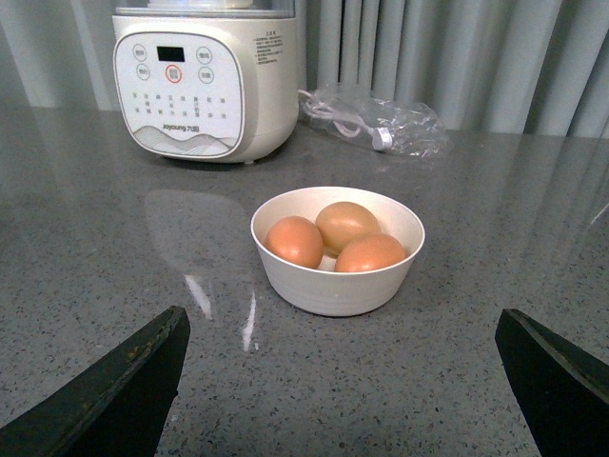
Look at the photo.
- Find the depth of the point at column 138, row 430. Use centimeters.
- Around 7.7 centimeters.
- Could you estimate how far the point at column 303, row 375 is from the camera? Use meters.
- The camera is 0.210 meters from the point at column 303, row 375.
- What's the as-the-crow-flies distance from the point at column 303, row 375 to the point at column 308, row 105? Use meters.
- They're about 0.526 meters apart.
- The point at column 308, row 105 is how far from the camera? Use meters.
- I'd say 0.644 meters.
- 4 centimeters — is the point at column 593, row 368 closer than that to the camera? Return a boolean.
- False
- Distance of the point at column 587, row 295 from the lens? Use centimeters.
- 27.4 centimeters, roughly.
